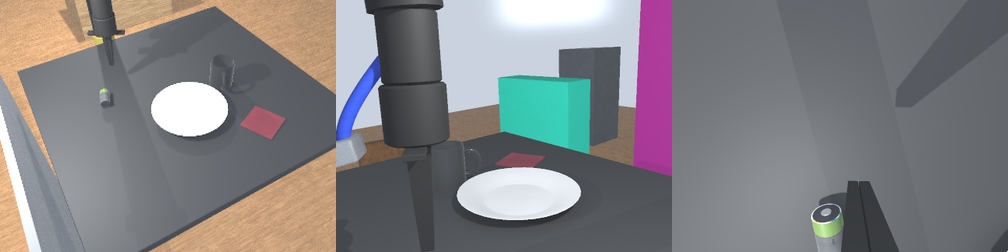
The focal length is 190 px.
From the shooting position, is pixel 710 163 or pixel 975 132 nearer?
pixel 975 132

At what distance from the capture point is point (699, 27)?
189 mm

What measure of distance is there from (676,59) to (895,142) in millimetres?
244

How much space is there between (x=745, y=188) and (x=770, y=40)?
0.167 meters

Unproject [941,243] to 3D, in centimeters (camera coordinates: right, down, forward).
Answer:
(11.8, 13.8, 22.0)

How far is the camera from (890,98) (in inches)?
7.53

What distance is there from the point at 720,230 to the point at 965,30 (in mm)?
349

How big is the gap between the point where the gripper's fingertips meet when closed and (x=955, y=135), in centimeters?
13.3

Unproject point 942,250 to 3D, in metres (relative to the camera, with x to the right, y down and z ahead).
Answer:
(0.121, 0.146, 0.222)

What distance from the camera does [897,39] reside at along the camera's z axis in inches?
7.09

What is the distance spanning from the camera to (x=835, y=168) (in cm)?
21.0

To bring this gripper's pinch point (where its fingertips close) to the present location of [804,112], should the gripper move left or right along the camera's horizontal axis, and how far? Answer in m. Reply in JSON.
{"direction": "left", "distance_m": 0.050}

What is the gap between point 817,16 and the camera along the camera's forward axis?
180mm

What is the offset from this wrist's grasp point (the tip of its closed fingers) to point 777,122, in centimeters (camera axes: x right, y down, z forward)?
(-7.9, -4.6, 8.0)

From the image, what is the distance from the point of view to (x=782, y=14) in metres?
0.182

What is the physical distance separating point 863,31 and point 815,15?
4.8 centimetres

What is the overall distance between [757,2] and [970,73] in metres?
0.215

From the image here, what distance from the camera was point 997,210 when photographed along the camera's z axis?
20.8 cm

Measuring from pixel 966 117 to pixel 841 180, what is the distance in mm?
146

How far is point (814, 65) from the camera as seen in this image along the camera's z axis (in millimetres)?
189

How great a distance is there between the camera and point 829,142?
0.670 ft

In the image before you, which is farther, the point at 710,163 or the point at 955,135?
the point at 710,163

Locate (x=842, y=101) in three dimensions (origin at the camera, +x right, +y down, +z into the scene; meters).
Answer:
(0.002, -0.025, 0.195)
